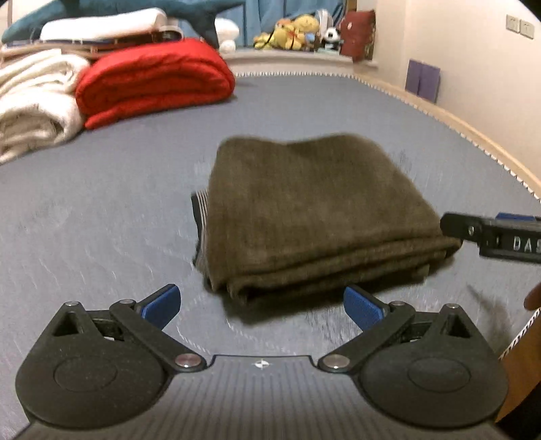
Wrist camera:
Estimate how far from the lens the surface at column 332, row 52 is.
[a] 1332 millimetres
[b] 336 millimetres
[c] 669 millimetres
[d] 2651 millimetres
[a]

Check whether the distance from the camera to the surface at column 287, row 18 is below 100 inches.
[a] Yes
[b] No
[a]

